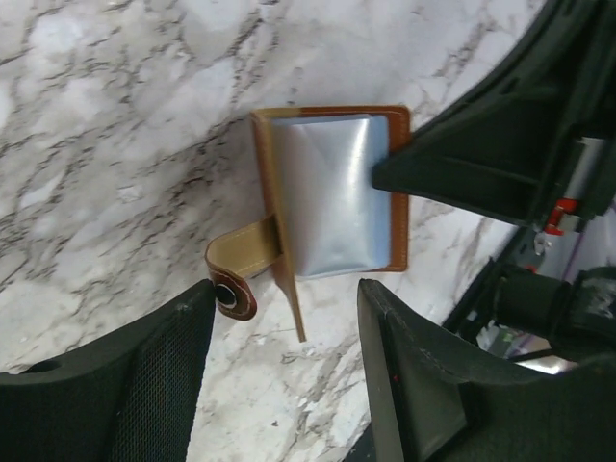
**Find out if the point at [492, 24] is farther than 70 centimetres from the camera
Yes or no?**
No.

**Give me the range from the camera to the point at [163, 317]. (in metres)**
About 0.104 metres.

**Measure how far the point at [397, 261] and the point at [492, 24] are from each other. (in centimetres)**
About 26.0 centimetres.

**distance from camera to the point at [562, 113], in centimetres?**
About 16.7 centimetres.

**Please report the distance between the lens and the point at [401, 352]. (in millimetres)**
About 87 millimetres.

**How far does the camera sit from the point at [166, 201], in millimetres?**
About 212 millimetres.

